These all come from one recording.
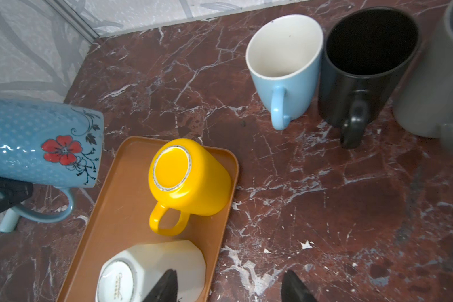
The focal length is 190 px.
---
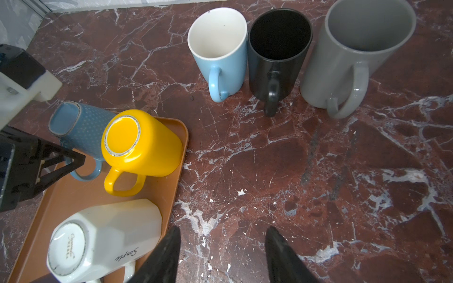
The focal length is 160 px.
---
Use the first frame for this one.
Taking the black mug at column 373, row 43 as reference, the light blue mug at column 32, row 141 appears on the left side in the photo.
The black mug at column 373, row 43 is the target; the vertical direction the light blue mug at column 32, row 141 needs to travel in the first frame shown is up.
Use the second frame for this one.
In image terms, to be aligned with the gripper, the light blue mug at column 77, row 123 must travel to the right.
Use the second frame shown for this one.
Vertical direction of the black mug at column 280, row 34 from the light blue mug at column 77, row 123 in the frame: up
